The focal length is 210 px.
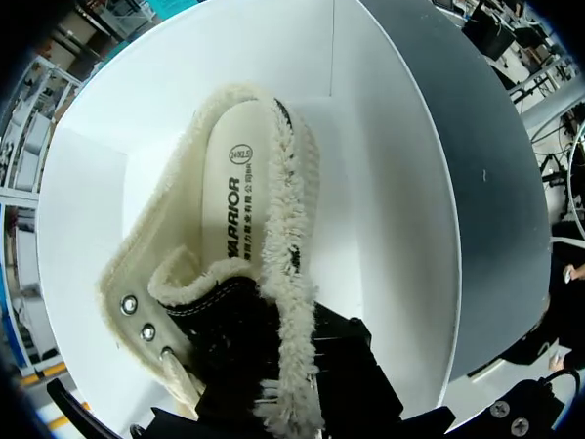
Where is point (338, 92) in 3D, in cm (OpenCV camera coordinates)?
(4.2, -12.0, 16.5)

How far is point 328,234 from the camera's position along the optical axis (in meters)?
0.181

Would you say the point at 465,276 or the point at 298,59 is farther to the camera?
the point at 465,276

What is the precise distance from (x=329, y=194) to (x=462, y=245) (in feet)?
0.510

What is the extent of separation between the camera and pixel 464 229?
163 millimetres

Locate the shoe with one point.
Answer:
[173, 261]

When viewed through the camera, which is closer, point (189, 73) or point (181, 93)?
point (189, 73)

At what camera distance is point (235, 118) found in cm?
10.4

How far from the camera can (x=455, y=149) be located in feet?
0.560

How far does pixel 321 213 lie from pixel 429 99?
0.200 m

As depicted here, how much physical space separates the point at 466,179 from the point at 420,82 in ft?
0.441

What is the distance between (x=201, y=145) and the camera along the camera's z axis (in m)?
0.107

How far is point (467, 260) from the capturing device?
0.524 ft

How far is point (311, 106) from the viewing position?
0.194 metres

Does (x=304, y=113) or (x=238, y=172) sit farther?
(x=304, y=113)

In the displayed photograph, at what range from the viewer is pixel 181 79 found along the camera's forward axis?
126 mm

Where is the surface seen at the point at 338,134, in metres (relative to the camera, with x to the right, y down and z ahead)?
(0.044, -0.084, 0.187)

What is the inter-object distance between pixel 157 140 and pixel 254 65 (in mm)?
164
